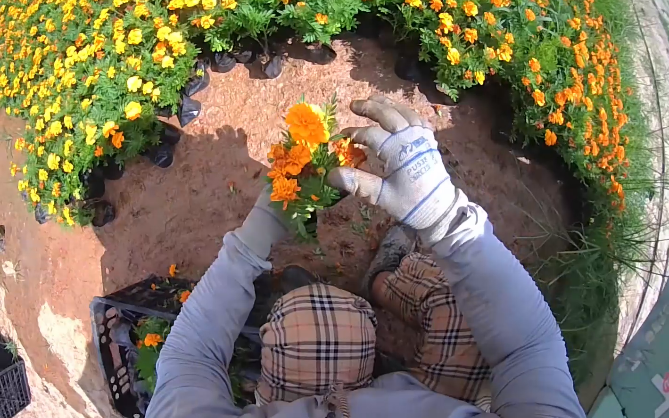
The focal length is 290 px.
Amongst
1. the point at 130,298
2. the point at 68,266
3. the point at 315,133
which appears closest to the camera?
the point at 315,133

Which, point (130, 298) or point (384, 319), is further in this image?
point (384, 319)

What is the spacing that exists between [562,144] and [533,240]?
328 mm

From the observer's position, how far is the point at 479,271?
252 mm

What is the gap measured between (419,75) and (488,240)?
0.627 metres

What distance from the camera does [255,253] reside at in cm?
34.9

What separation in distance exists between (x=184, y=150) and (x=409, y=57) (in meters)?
0.684

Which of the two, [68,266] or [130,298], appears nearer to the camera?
[130,298]

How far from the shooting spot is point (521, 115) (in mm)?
643

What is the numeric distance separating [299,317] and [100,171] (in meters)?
0.766

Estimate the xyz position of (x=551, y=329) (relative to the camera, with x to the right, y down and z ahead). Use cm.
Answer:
(24.8, 13.3, 23.8)

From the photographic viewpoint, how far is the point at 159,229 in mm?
728

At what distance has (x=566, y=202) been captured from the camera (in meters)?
0.786

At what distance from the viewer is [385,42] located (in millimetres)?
724

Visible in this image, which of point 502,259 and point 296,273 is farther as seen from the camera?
point 296,273

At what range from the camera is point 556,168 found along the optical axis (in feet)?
2.697

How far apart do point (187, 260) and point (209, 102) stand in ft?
1.492

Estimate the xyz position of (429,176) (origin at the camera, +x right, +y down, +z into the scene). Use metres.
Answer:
(0.086, -0.029, 0.254)

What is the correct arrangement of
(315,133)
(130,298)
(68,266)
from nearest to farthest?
(315,133), (130,298), (68,266)

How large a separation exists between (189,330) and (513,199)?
3.004ft

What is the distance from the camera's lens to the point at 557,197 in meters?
0.808

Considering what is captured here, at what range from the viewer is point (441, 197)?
0.255 meters

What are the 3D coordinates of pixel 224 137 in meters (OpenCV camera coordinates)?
(-0.296, -0.197, 0.737)
